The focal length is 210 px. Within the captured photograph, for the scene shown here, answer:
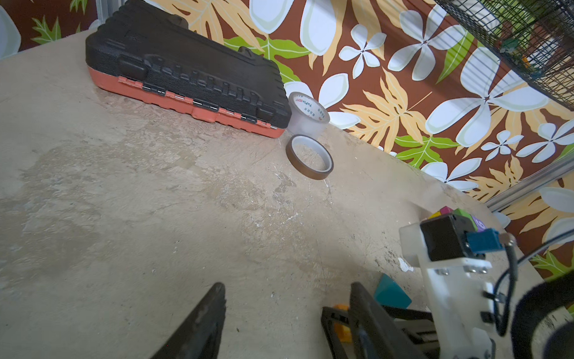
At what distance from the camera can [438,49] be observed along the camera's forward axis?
0.45m

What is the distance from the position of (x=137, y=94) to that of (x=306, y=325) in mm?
327

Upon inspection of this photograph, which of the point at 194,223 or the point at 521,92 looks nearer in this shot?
the point at 194,223

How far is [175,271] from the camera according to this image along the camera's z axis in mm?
185

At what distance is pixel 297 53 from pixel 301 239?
0.39m

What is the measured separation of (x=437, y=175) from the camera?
686mm

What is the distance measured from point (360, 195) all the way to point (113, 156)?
0.37 metres

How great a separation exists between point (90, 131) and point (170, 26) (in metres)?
0.21

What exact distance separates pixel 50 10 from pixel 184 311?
0.46 meters

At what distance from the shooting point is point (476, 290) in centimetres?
14.2

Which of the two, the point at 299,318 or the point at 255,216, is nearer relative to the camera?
the point at 299,318

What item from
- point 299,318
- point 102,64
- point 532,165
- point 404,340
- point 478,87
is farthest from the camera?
point 532,165

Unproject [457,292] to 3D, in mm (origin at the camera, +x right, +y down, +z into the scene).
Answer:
(120, 74, 146)

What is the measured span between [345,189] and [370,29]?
0.32m

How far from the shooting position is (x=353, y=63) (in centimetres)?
47.4

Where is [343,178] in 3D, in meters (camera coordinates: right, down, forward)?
(0.110, -0.002, 0.401)

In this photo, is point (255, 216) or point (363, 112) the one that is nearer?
point (255, 216)

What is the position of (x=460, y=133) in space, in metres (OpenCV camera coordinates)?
(0.489, -0.121, 0.580)

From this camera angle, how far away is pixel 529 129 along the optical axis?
563 mm

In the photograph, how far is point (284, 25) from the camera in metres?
0.43

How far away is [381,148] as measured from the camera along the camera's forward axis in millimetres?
624

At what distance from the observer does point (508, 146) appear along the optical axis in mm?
602

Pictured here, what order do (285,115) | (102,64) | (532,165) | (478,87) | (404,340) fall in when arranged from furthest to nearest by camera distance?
1. (532,165)
2. (478,87)
3. (285,115)
4. (102,64)
5. (404,340)
